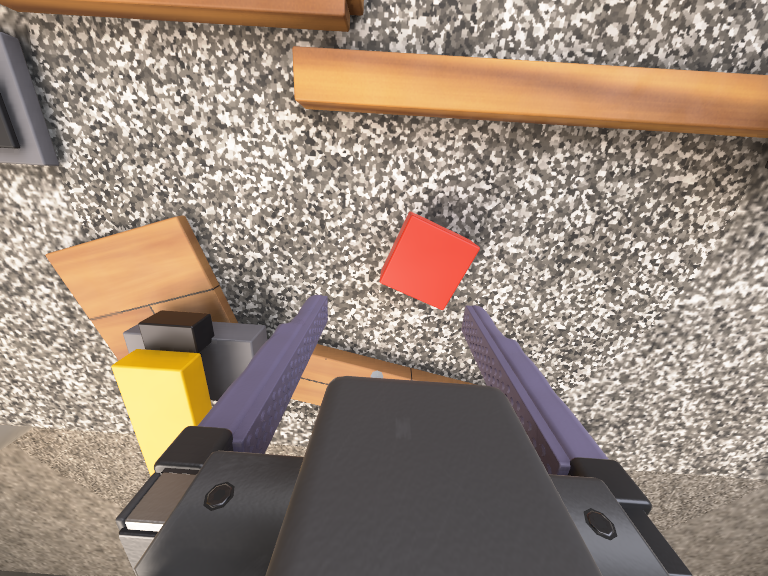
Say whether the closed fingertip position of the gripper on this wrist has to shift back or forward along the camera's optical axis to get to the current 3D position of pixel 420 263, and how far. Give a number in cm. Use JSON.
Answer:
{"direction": "forward", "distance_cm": 7.5}

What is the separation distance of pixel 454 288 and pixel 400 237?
2.63 inches

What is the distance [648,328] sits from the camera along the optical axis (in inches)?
12.59

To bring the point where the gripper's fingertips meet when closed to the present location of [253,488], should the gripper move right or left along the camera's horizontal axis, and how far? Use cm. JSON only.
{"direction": "left", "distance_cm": 3.1}

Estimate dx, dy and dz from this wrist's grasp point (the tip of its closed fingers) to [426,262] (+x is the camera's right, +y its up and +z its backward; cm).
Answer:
(3.0, 3.7, -7.5)

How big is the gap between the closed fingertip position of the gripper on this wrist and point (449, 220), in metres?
0.15

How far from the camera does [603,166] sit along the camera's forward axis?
262 mm

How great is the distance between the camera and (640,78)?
213 mm

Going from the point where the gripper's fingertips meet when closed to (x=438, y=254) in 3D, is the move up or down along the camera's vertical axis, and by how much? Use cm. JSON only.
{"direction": "up", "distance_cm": 4.4}

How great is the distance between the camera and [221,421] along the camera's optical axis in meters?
0.08

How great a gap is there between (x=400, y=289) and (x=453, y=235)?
6.5 cm

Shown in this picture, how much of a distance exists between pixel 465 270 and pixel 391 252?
68mm

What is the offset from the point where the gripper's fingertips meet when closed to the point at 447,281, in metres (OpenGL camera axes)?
(0.050, 0.021, -0.080)

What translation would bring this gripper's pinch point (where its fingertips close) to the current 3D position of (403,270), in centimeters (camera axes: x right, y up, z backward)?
(1.0, 3.0, -7.8)

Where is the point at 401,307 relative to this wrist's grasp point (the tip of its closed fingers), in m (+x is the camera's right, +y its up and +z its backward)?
(0.013, -0.007, -0.152)

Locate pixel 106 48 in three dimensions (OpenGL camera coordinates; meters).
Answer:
(-0.240, 0.207, -0.242)

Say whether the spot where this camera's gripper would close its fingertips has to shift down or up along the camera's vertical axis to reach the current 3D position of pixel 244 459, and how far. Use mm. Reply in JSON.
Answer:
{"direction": "down", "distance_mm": 19}

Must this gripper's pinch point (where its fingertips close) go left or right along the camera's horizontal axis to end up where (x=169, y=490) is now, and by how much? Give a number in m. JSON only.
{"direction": "left", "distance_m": 0.051}

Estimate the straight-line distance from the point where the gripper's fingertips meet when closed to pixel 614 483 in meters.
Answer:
0.12

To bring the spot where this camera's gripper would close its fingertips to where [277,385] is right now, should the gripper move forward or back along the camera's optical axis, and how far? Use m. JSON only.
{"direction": "back", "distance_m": 0.074}
